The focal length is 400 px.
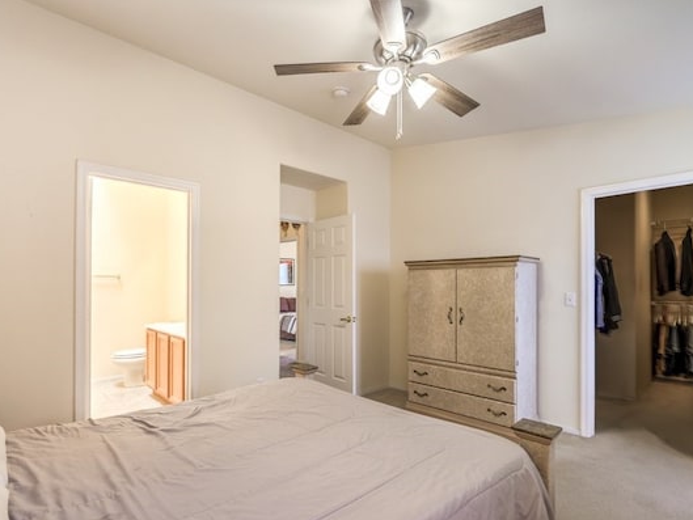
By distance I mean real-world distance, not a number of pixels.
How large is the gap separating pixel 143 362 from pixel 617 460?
4.41m

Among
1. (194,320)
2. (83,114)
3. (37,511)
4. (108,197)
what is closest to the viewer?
(37,511)

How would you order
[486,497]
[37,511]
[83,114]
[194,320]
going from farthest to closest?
[194,320] > [83,114] > [486,497] > [37,511]

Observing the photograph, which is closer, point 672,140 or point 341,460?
point 341,460

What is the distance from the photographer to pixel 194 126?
2888mm

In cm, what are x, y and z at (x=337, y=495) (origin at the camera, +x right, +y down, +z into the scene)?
(-3, 67, 115)

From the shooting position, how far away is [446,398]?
363 centimetres

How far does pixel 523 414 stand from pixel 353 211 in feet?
7.95

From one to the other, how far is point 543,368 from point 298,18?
3.45 m

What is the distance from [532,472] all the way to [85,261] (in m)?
2.50

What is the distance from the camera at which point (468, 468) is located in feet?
4.47

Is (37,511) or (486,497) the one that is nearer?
(37,511)

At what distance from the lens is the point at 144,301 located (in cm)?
497

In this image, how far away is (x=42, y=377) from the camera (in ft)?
7.06

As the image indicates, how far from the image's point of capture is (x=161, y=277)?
5143 mm

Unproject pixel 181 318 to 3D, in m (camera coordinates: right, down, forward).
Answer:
(-2.10, 0.75, 4.98)

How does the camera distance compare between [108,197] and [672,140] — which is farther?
[108,197]

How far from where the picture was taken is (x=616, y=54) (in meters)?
2.57

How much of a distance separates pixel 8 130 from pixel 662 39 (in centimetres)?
368

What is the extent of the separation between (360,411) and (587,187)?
2.93m

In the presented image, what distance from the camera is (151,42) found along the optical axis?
2502mm

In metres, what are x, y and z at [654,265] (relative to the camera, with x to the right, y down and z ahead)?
(3.95, 0.06, 5.48)

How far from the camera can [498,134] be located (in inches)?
158
